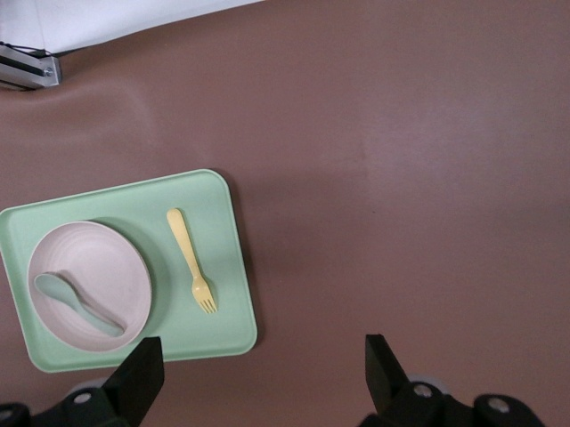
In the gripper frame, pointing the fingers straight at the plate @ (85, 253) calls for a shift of 0.283 meters left and 0.036 meters down.
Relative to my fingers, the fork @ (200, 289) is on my left.
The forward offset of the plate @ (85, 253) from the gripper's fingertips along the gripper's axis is 0.343 meters.
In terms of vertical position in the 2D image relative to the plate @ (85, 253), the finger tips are further down.
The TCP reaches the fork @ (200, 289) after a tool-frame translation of 0.108 meters left, 0.082 meters down and 0.315 meters forward.
